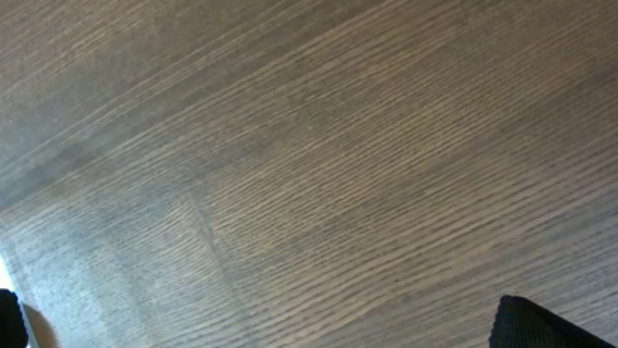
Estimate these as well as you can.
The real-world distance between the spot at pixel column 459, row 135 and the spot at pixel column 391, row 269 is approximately 7.6 centimeters.
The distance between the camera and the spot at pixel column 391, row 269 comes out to 25.7 centimeters.
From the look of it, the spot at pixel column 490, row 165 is 25.0 centimeters from the camera.
